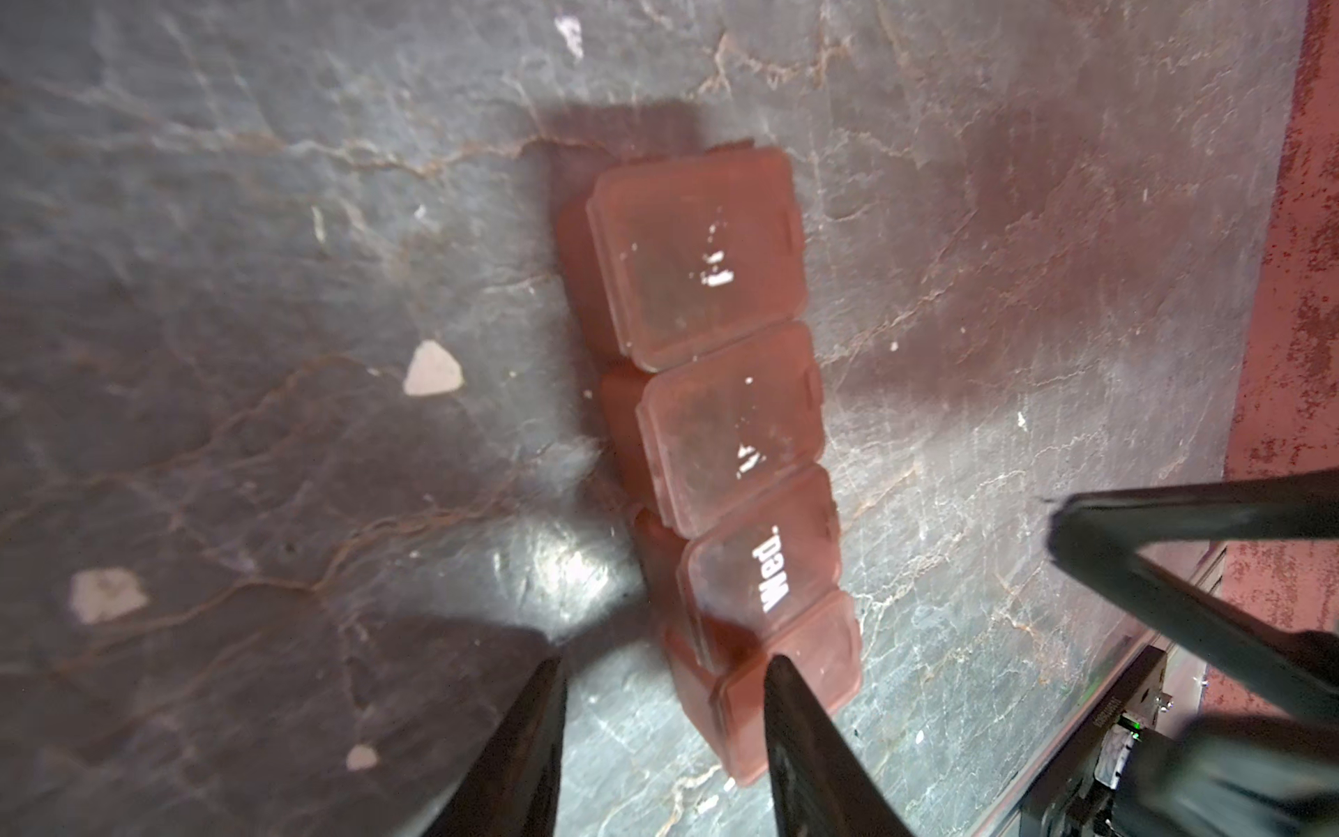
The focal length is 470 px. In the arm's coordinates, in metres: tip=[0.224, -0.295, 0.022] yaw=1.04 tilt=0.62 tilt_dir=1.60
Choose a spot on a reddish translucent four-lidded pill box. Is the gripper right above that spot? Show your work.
Reddish translucent four-lidded pill box: pixel (723, 406)
Going straight down, the gripper lands at: (625, 647)
Offset right in the image ≈ 0.008 m
Offset up in the image ≈ 0.054 m
Image right, in the arm's axes = (cos(yaw), sin(yaw)) = (cos(1.04), sin(1.04)) = (0.506, 0.862)
Image up, in the arm's axes = (-sin(yaw), cos(yaw)) = (-0.862, 0.506)
Move = offset right · image right + offset up · image up = 0.008 · (0.506, 0.862) + 0.054 · (-0.862, 0.506) = (-0.042, 0.034) m
New position = tip + move = (0.224, -0.295) + (-0.042, 0.034) = (0.182, -0.261) m
Length of the move = √((-0.042)² + 0.034²) = 0.054 m
Lined up (within 0.02 m)? 0.054 ≥ 0.02, so no
